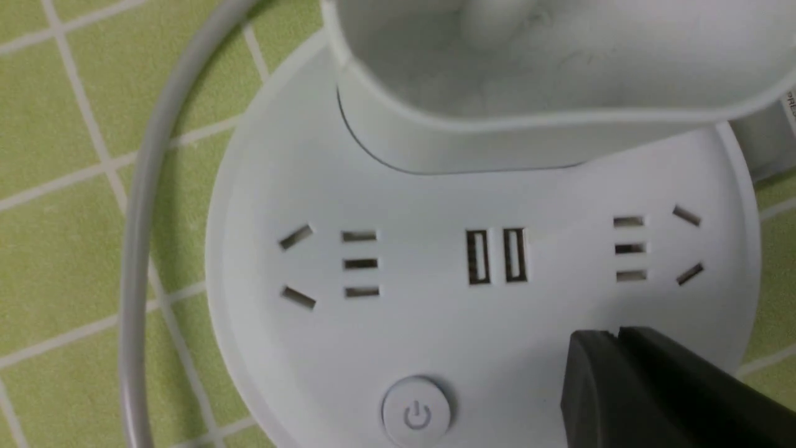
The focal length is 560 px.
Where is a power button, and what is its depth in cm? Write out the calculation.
Pixel: (415, 411)
Edges: (382, 412), (450, 412)
Span in the image = 450 − 382 = 68 px
True span ≈ 1.5 cm
Depth = focal length × true span ÷ span in the image = 560 × 1.5 ÷ 68 = 12.4 cm
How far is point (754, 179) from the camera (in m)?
0.16
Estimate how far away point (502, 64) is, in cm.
13.2
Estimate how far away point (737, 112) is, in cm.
7.6
